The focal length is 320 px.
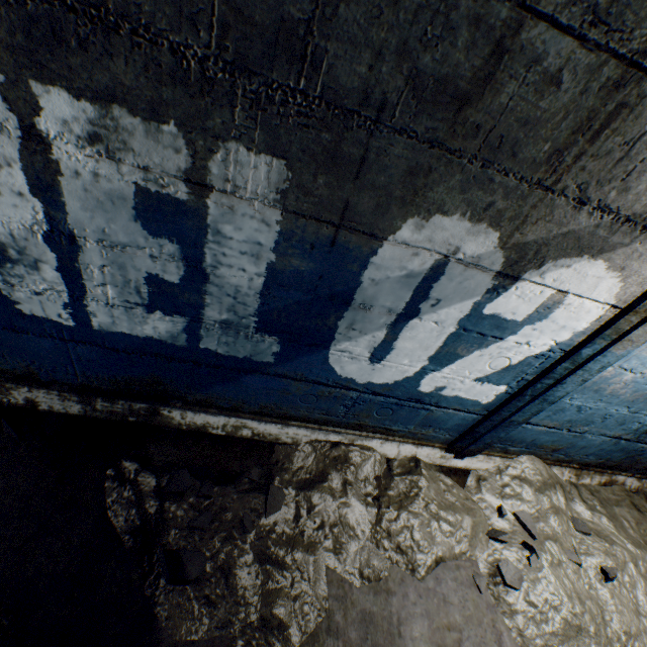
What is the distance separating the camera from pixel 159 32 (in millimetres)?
814

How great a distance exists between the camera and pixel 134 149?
1.00 m

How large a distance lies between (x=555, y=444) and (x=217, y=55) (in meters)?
3.01

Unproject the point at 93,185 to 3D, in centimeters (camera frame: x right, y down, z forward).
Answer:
(-77, -46, 108)

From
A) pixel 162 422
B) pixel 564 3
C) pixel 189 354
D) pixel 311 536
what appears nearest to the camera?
pixel 564 3

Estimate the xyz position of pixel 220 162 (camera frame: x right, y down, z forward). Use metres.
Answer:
(-0.33, -0.51, 1.03)

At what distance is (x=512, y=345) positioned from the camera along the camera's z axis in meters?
1.64

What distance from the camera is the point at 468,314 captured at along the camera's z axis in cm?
149

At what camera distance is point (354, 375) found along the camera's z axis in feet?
5.96

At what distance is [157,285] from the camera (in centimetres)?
137

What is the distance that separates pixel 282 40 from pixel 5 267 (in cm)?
137

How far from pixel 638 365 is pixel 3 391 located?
3.53 meters

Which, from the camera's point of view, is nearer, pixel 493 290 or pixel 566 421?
pixel 493 290

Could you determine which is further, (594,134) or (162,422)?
(162,422)

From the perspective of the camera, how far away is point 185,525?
1699 millimetres

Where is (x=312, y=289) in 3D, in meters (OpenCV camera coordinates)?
(-0.05, -0.15, 1.39)

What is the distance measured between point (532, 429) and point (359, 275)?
185 centimetres

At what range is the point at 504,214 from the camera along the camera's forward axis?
1153mm

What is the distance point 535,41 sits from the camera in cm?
82

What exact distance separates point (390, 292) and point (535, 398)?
47.6 inches

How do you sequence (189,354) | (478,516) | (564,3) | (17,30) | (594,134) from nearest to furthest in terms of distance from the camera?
(564,3), (17,30), (594,134), (189,354), (478,516)

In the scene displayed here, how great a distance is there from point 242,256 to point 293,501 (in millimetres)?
1500

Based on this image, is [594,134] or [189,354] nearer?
[594,134]
